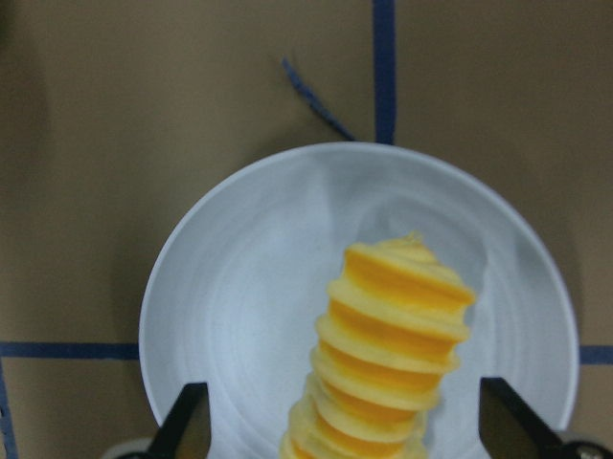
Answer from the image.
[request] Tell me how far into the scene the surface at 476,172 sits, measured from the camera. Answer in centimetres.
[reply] Depth: 20.6 centimetres.
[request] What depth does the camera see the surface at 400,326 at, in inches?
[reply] Roughly 6.9 inches.
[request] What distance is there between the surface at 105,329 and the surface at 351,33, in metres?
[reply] About 0.208 metres apart.
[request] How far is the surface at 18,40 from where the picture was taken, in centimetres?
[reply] About 23.4 centimetres from the camera.
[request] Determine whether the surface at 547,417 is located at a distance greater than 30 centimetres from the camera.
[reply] Nope.
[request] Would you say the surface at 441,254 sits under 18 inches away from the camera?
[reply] Yep.
